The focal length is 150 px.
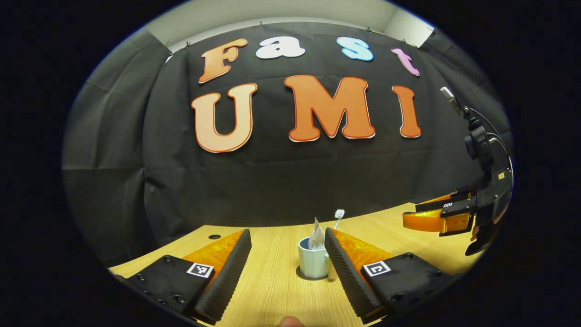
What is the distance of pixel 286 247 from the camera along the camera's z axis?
419 millimetres

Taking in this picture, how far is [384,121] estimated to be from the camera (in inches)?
22.49

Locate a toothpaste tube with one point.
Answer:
(316, 237)

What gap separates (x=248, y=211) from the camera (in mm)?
586

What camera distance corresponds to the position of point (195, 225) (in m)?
0.573

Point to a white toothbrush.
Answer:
(338, 214)

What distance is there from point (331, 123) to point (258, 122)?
0.287m

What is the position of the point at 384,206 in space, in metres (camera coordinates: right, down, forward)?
(0.455, 0.234, 0.602)

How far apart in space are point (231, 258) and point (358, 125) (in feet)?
2.093

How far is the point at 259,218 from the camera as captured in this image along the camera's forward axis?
588 millimetres

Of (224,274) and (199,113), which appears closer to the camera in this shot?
(224,274)

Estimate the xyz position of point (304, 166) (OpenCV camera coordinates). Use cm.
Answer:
(5.2, 1.1, 57.9)

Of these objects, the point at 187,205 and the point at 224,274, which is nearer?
the point at 224,274

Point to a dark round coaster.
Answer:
(302, 276)

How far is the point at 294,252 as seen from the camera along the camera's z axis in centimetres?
38.2

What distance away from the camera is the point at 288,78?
558 millimetres

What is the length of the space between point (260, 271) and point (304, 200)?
360 millimetres

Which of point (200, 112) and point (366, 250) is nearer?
point (366, 250)

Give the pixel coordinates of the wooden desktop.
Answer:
[277, 285]

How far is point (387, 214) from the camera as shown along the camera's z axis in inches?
22.13

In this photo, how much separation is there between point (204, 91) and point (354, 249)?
81.3 cm
